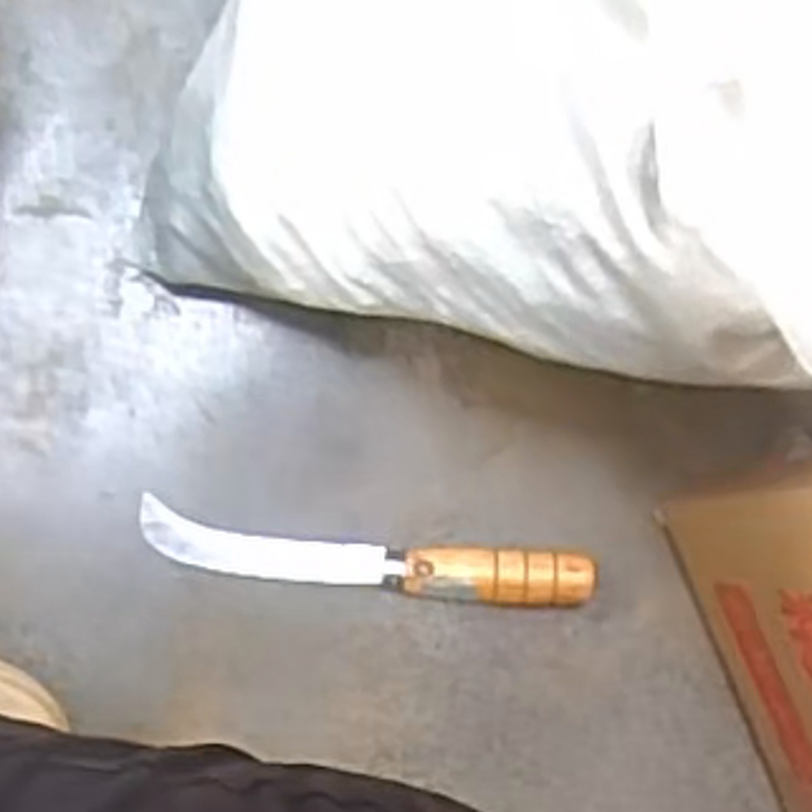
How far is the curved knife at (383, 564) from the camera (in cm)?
63.6
